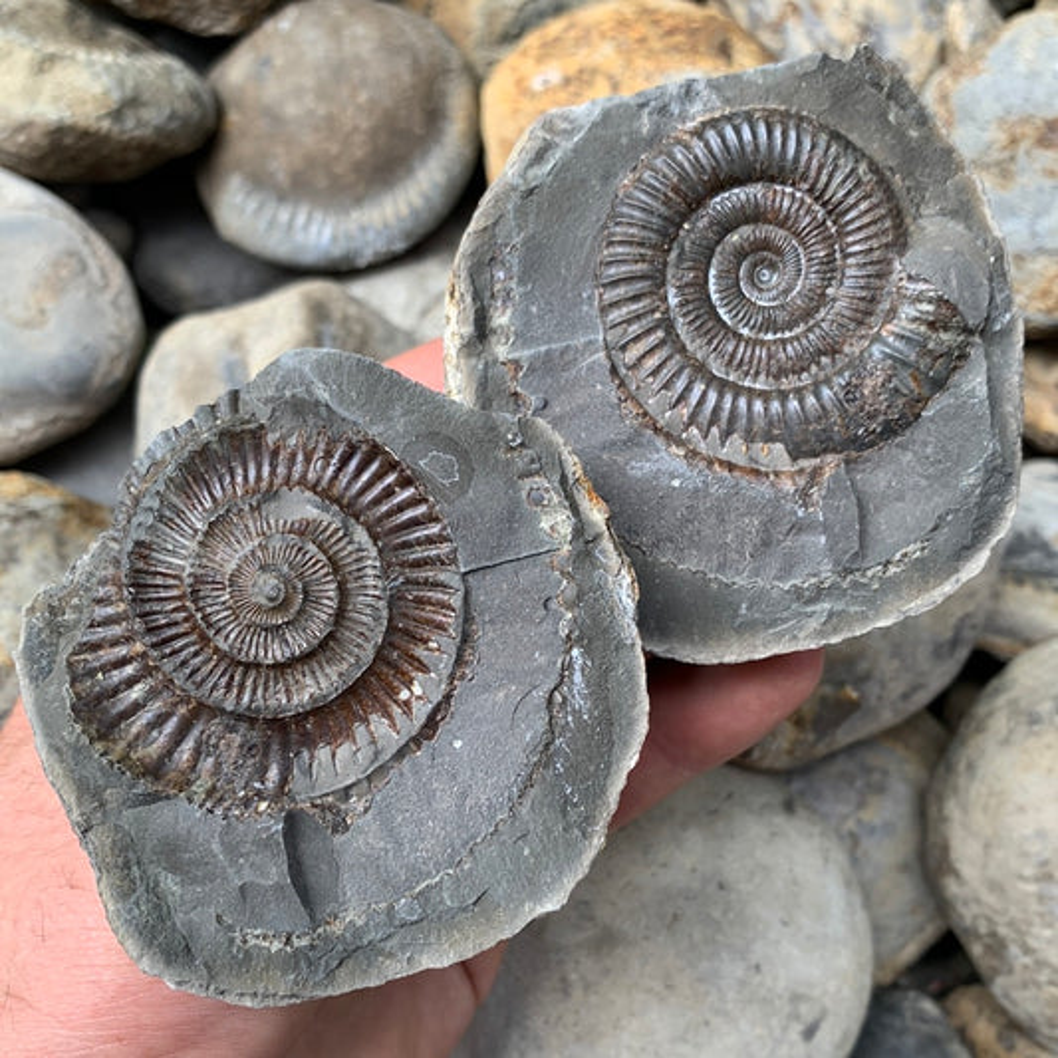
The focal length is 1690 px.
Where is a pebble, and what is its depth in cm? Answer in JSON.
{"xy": [251, 348], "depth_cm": 35.7}
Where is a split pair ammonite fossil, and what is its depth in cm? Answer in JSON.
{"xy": [473, 570], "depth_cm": 24.5}
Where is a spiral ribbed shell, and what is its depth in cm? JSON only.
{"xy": [270, 620], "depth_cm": 23.4}
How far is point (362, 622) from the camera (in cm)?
24.0
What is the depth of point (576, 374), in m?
0.278
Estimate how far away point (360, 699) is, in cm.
24.3
